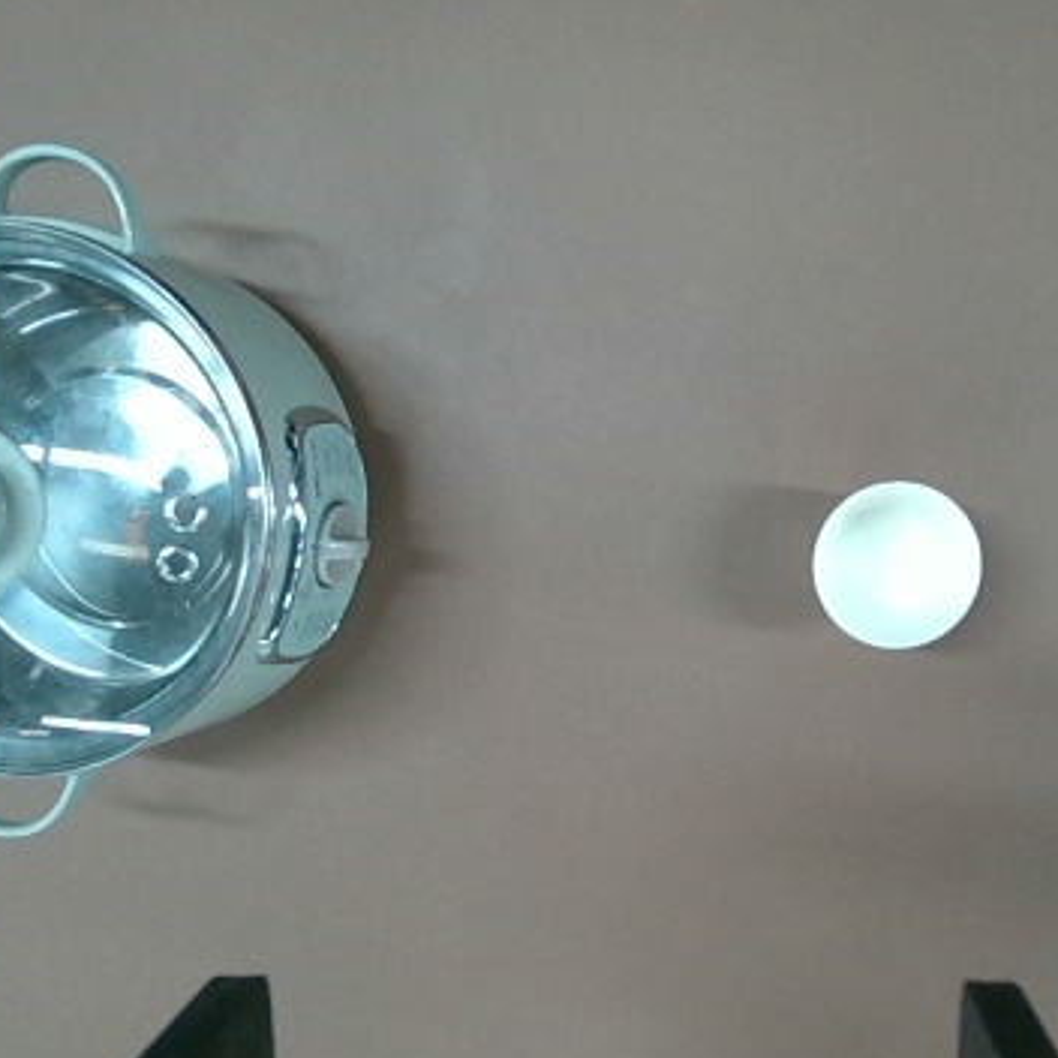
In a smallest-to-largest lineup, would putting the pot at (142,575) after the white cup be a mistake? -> No
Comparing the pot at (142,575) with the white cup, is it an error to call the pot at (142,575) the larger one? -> No
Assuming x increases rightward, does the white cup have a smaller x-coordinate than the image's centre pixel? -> No
